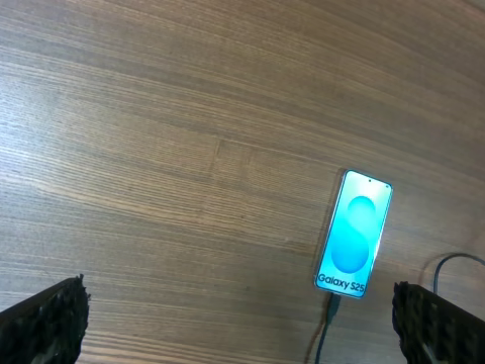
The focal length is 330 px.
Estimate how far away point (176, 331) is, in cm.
34.5
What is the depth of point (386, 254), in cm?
41.5
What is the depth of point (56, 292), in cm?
8.1
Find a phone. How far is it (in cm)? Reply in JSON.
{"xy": [351, 247], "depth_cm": 39.4}
